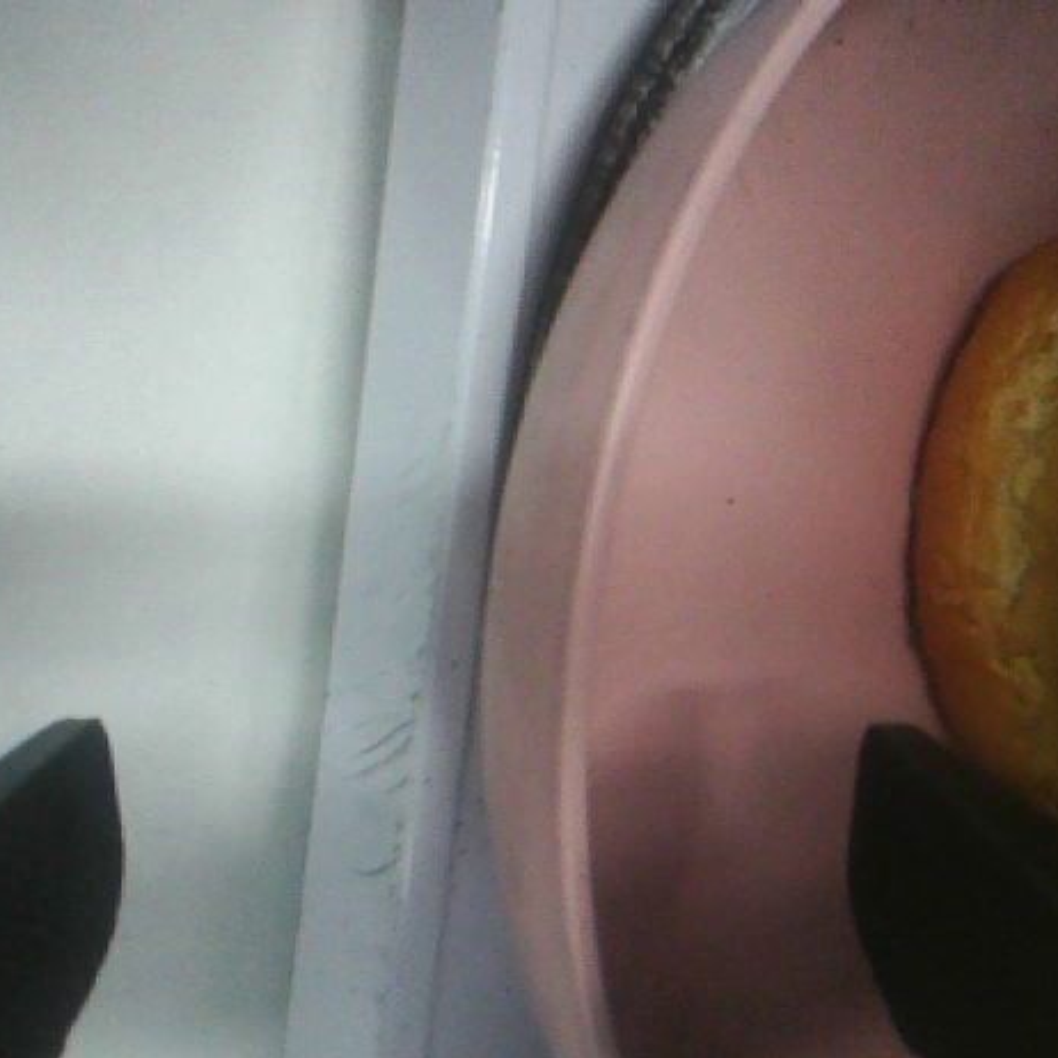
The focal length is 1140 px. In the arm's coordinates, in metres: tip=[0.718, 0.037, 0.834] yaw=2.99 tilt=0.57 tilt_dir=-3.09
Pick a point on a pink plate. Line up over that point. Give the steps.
Pink plate: at (699, 646)
Going straight down, the gripper lands at: (490, 801)
Gap right in the picture: about 0.056 m
Gap up in the picture: about -0.005 m, ignoring height (the point only appears above the landing spot because of the viewpoint)
Picture right, in the arm's axes = (cos(yaw), sin(yaw)) = (cos(2.99), sin(2.99)) = (-0.989, 0.151)
Picture up, in the arm's axes = (-sin(yaw), cos(yaw)) = (-0.151, -0.989)
Move = gap right * picture right + gap up * picture up = 0.056 * (-0.989, 0.151) + (-0.005) * (-0.151, -0.989) = (-0.055, 0.013) m
Target = tip + move = (0.718, 0.037) + (-0.055, 0.013) = (0.663, 0.050) m
Distance to move = sqrt((-0.055)^2 + 0.013^2) = 0.057 m
Lined up before moving (within 0.02 m)? 0.057 >= 0.02, so no
